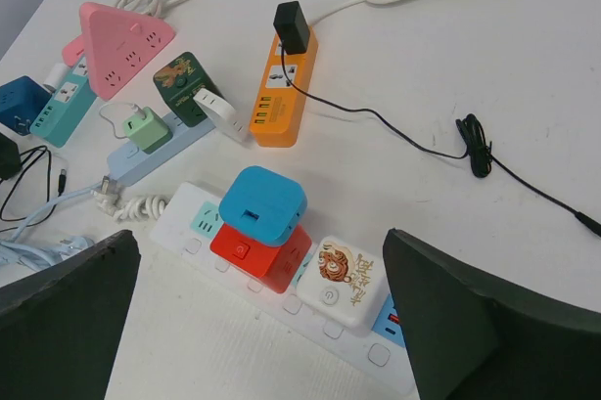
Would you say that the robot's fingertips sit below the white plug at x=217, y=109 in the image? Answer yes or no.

Yes.

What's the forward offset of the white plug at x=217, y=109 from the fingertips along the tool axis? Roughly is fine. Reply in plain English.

The white plug at x=217, y=109: 261 mm.

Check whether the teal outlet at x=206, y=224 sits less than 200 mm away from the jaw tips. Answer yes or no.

No

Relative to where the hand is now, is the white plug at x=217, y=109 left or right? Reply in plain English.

Left, no doubt.

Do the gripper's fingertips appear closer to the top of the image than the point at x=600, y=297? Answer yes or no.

Yes.

